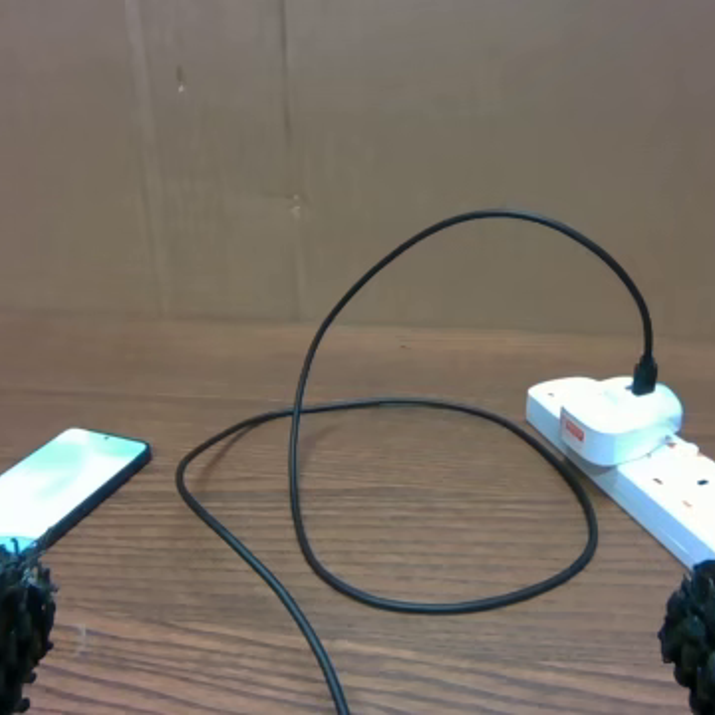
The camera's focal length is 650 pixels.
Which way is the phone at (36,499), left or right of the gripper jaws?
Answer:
Left.
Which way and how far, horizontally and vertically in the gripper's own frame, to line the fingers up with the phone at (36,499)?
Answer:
20.6 centimetres to the left; 17.0 centimetres down.
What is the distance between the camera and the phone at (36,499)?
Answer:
38.8 centimetres.
